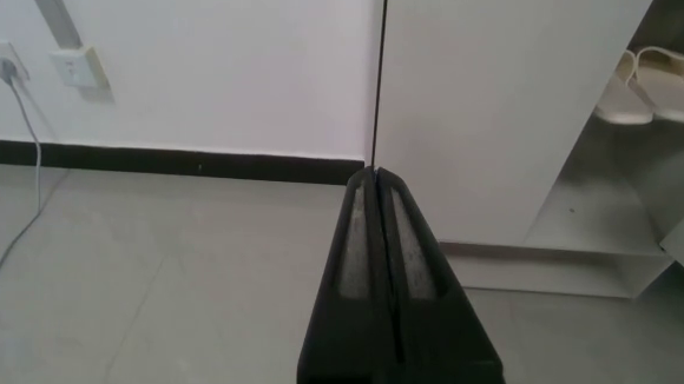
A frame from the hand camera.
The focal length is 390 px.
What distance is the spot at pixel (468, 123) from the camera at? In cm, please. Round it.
Approx. 51 cm.
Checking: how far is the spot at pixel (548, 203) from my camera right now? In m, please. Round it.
Approx. 0.75 m.
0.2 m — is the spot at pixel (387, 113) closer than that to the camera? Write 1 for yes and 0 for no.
0
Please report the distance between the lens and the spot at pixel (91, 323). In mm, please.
Approx. 726 mm.
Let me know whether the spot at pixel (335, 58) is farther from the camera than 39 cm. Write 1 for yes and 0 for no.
1
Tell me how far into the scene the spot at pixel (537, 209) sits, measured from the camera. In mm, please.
Approx. 603 mm.
